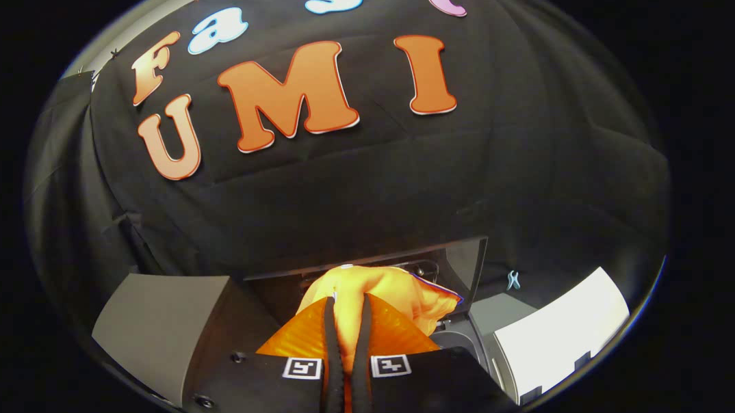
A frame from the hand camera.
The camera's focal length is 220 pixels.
deeper of pixel (491, 150) and pixel (220, 331) = pixel (491, 150)
far object pixel (194, 238) vs pixel (178, 125) = pixel (194, 238)
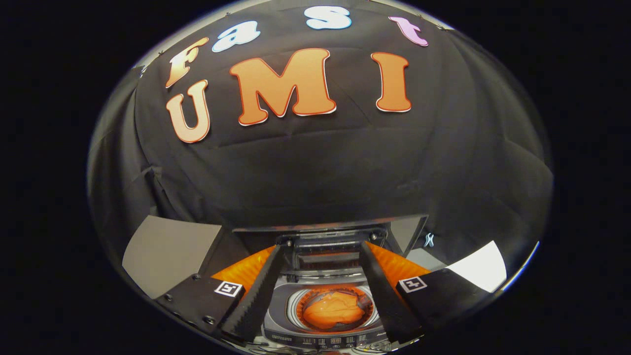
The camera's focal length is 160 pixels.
deeper of pixel (206, 242) and pixel (239, 226) = pixel (239, 226)
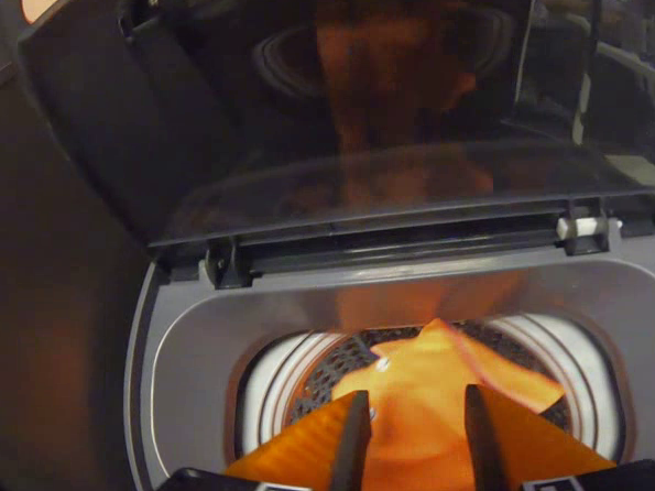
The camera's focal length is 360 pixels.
deeper of pixel (421, 144) and pixel (133, 383) = pixel (133, 383)
